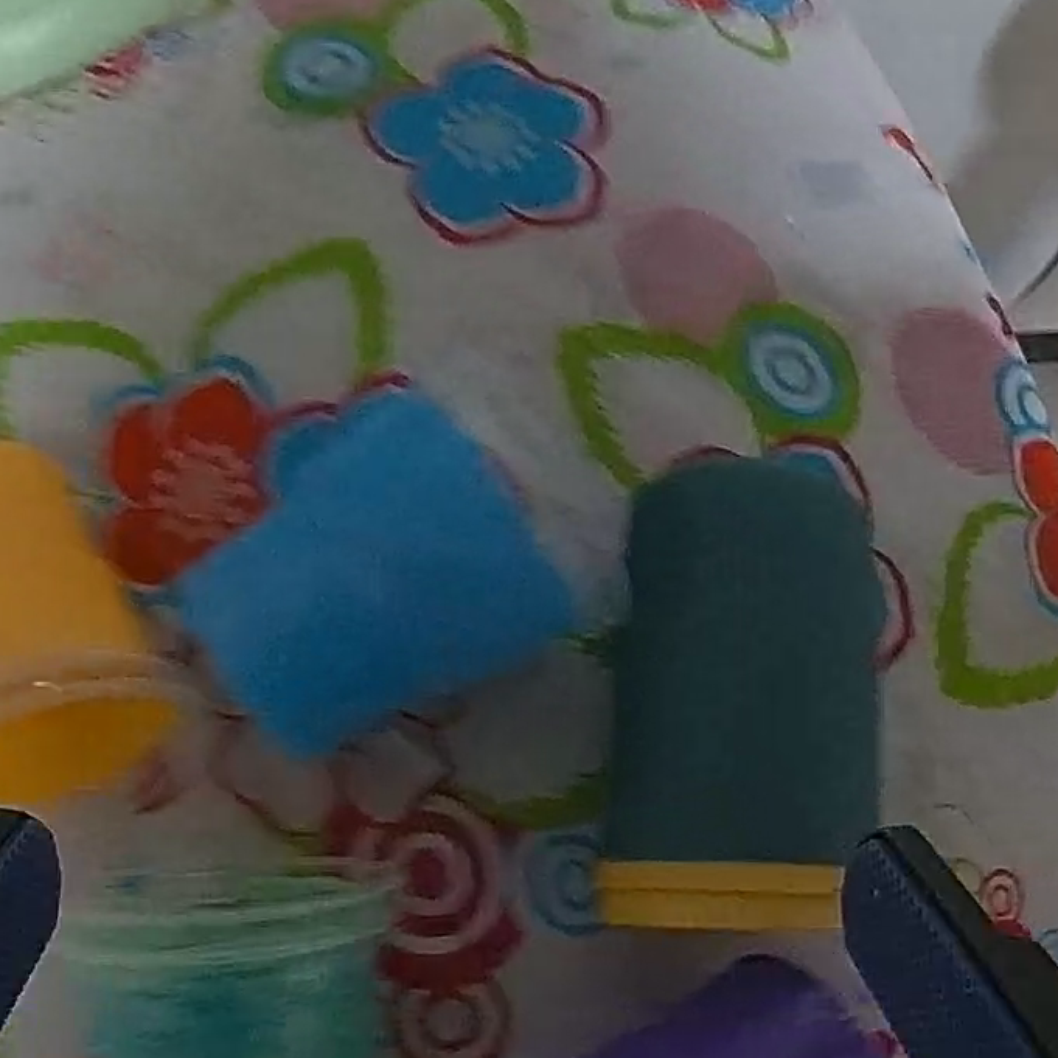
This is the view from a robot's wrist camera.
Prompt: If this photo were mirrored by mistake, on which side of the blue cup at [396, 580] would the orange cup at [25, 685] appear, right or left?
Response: Right.

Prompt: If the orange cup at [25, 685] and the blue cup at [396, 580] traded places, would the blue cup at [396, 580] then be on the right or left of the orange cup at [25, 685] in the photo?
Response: Left.

